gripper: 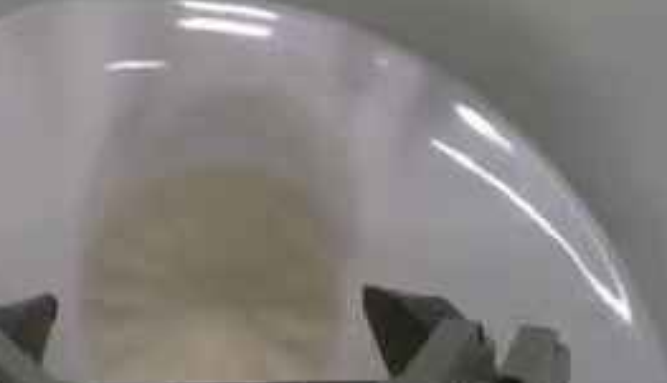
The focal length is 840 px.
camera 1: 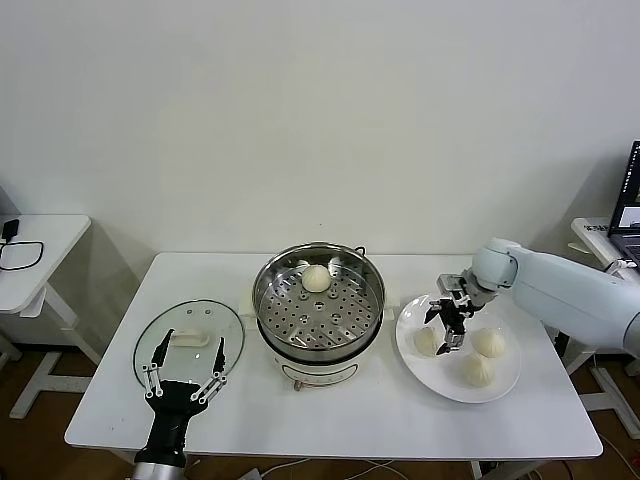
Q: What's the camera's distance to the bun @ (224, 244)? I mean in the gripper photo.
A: Maybe 0.272 m.
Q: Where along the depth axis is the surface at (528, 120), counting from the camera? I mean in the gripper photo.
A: Around 0.305 m.
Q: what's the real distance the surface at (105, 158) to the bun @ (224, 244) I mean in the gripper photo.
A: 0.048 m
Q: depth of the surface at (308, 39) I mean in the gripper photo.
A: 0.262 m, roughly.
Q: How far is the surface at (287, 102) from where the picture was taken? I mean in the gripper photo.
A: That's 0.269 m.
